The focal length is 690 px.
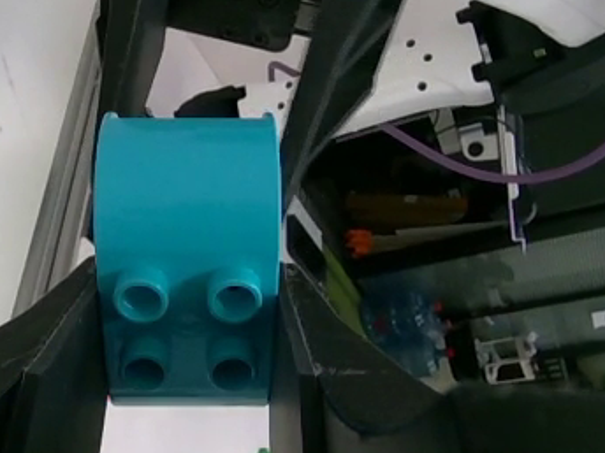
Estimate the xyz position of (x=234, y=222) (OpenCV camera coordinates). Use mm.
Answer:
(-12, -1, 117)

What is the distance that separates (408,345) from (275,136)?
410.0cm

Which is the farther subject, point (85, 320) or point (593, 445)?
point (85, 320)

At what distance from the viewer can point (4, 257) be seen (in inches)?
18.68

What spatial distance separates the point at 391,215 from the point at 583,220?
3.651ft

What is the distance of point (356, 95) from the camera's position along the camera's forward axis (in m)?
0.202

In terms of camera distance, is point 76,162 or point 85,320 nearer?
point 85,320

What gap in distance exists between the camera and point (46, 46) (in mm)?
584

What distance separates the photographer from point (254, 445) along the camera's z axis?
0.786 m

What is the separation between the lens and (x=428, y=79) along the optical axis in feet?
1.735

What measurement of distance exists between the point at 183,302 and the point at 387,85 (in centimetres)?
44.4

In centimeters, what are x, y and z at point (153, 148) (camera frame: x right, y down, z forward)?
(-2.6, -1.4, 11.7)

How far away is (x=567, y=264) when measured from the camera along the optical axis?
12.131 ft

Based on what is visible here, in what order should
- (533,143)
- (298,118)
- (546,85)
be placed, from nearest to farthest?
(298,118) < (546,85) < (533,143)

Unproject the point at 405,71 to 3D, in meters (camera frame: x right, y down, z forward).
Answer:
(0.076, -0.118, 0.533)

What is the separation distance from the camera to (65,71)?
60.6 cm

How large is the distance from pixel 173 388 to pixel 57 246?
0.444m

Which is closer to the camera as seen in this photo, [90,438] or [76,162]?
[90,438]

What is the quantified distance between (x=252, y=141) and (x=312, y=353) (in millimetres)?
43

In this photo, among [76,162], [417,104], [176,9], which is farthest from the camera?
[76,162]

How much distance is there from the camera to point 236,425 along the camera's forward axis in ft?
2.476

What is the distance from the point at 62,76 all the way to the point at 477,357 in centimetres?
382.4

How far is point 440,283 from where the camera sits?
399.5 cm
